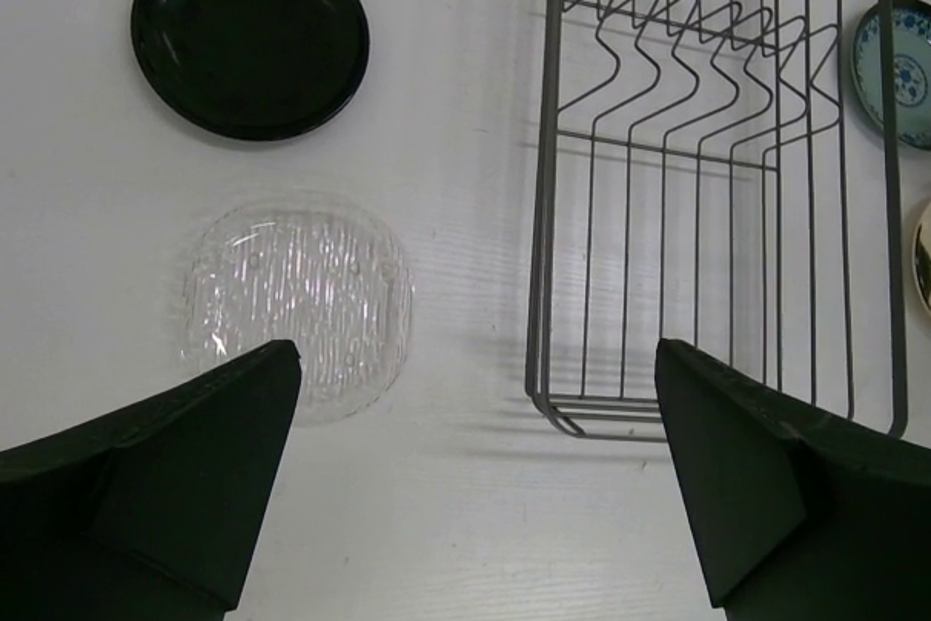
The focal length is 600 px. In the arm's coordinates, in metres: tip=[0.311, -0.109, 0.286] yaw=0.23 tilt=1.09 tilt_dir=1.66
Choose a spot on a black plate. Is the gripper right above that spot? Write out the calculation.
Black plate: pixel (251, 28)
Spot straight below the gripper: (382, 379)
Error right in the picture ≈ -0.097 m
Error up in the picture ≈ 0.234 m
Picture right, in the arm's axes = (cos(yaw), sin(yaw)) = (cos(0.23), sin(0.23)) = (0.974, 0.228)
Picture up, in the arm's axes = (-sin(yaw), cos(yaw)) = (-0.228, 0.974)
Move = error right · picture right + error up · picture up = -0.097 · (0.974, 0.228) + 0.234 · (-0.228, 0.974) = (-0.148, 0.206) m
Target = tip + move = (0.311, -0.109) + (-0.148, 0.206) = (0.163, 0.097) m
Distance to move = √((-0.148)² + 0.206²) = 0.254 m
Lined up (within 0.02 m)? 0.254 ≥ 0.02, so no
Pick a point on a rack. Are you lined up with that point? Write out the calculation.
Rack: pixel (692, 220)
Spot straight below the gripper: (382, 379)
Error right in the picture ≈ 0.240 m
Error up in the picture ≈ 0.127 m
Picture right, in the arm's axes = (cos(yaw), sin(yaw)) = (cos(0.23), sin(0.23)) = (0.974, 0.228)
Picture up, in the arm's axes = (-sin(yaw), cos(yaw)) = (-0.228, 0.974)
Move = error right · picture right + error up · picture up = 0.240 · (0.974, 0.228) + 0.127 · (-0.228, 0.974) = (0.205, 0.178) m
Target = tip + move = (0.311, -0.109) + (0.205, 0.178) = (0.516, 0.069) m
Distance to move = √(0.205² + 0.178²) = 0.271 m
Lined up (within 0.02 m)? 0.271 ≥ 0.02, so no
